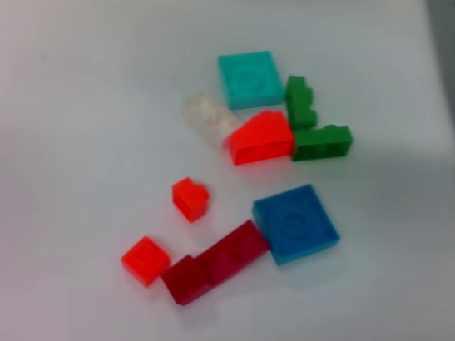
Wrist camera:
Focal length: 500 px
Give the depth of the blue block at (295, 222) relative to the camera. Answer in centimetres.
The blue block at (295, 222) sits about 23.9 cm away.

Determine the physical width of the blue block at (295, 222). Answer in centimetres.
It measures about 3.3 cm.

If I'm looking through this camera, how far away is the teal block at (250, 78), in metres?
The camera is 0.281 m from the teal block at (250, 78).

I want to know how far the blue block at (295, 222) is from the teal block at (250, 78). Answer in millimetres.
About 90 mm, straight-line.

